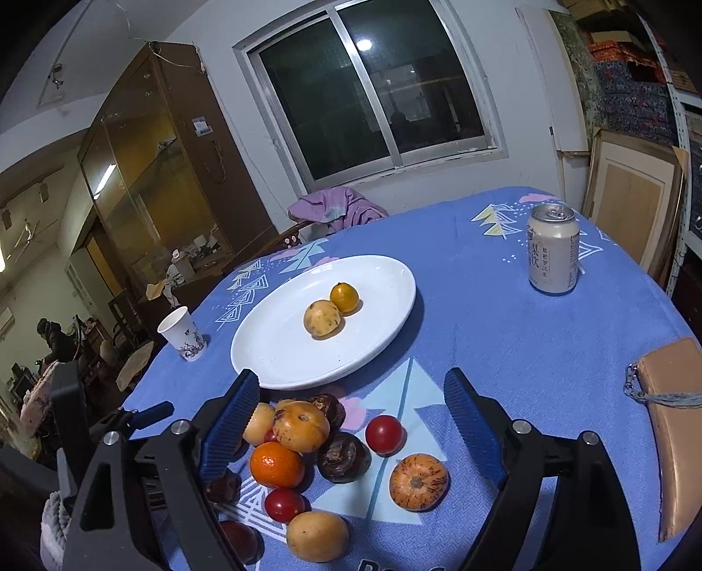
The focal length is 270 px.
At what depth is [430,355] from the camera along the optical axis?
0.847 ft

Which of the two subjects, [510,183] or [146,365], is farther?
[146,365]

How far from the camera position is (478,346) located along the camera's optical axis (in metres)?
0.24

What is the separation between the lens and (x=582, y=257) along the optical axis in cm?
25.8

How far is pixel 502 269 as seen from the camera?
320 millimetres

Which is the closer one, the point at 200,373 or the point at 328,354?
the point at 328,354

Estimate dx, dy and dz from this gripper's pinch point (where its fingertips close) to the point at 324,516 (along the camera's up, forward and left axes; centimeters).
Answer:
(-11.0, 1.0, 2.0)

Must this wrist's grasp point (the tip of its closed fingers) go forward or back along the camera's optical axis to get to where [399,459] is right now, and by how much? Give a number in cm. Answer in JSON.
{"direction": "forward", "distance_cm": 4.9}

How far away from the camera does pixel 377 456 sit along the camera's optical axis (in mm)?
189

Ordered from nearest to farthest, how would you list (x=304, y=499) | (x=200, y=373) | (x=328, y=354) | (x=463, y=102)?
(x=304, y=499), (x=328, y=354), (x=200, y=373), (x=463, y=102)

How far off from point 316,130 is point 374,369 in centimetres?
151.0

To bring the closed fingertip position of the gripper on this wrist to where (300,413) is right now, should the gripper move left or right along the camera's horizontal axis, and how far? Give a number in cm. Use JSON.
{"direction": "left", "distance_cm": 4.0}

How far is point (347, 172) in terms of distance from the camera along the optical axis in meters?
1.43

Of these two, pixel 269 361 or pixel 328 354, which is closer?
pixel 328 354

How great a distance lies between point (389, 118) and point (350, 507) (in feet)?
5.00

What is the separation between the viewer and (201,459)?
0.198 ft

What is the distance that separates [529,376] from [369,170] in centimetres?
144.3

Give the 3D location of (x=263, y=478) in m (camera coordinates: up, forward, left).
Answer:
(-0.139, 0.169, 0.070)

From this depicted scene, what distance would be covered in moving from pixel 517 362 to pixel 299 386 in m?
0.20

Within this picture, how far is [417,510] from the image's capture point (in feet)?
0.46

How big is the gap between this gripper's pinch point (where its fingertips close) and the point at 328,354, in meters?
0.18

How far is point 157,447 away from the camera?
0.06m

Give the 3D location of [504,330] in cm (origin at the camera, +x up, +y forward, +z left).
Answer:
(-3.1, 24.4, -15.4)

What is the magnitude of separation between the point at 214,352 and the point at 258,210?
1239 mm

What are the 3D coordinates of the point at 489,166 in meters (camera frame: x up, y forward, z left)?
(0.664, 1.107, -0.684)

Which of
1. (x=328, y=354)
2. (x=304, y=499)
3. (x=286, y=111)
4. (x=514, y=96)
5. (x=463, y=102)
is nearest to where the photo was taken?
(x=304, y=499)

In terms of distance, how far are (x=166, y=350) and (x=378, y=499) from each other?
544 millimetres
